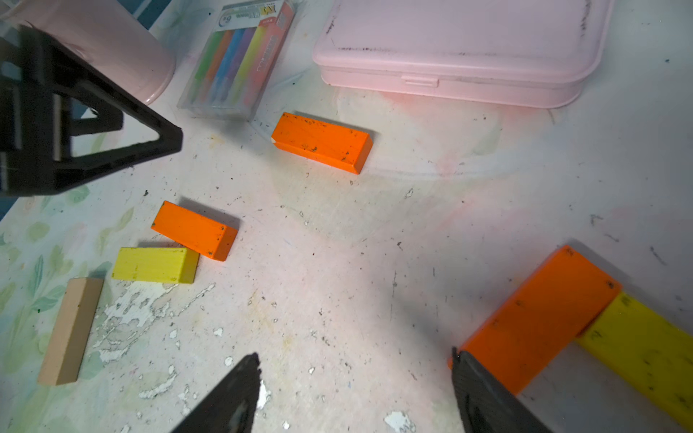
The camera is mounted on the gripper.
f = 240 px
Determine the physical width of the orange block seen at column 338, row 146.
1.2 in.
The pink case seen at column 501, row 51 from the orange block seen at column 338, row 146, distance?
4.8 in.
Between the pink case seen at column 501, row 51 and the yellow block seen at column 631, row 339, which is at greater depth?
The pink case.
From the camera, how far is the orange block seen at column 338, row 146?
7.7 in.
